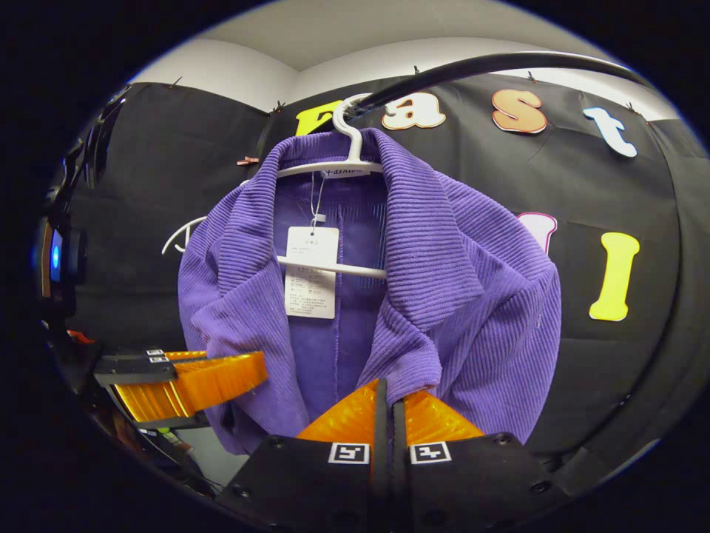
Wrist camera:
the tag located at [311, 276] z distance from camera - 21.9 cm
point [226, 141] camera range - 86.1 cm
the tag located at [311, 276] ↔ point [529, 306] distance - 19.0 cm
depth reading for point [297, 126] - 87.4 cm
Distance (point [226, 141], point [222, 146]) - 3.5 cm
